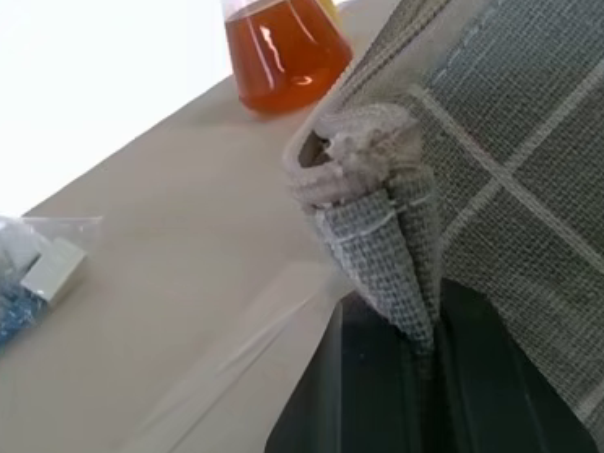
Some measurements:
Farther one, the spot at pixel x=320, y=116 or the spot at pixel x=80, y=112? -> Looks like the spot at pixel x=80, y=112.
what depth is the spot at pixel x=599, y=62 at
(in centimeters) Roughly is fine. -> 10 cm from the camera.
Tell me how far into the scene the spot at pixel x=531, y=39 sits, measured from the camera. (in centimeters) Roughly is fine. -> It's 10 cm away.
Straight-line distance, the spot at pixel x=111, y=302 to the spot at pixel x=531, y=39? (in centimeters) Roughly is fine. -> My estimate is 35 cm.
